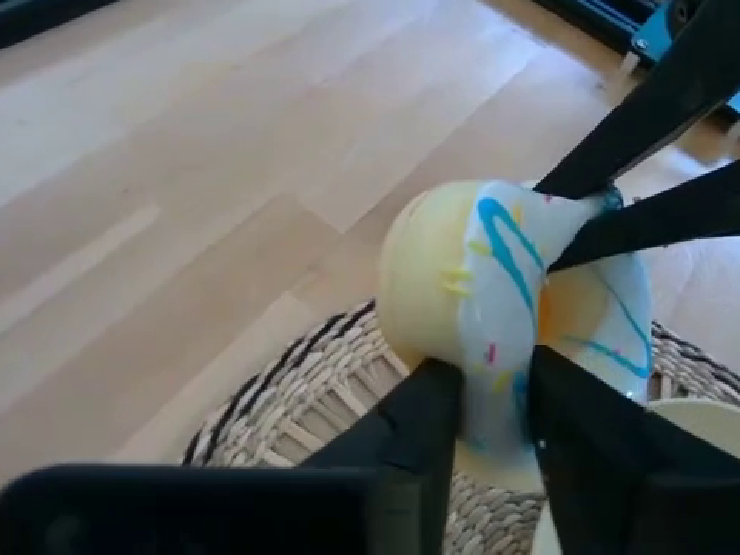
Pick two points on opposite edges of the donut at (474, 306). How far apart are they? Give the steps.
True size ≈ 6.3 cm
Edges: (513, 184), (513, 489)
Apparent size = 489 - 184 = 305 px
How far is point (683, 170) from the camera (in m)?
0.410
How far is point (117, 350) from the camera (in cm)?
23.3
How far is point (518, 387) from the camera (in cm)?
9.6
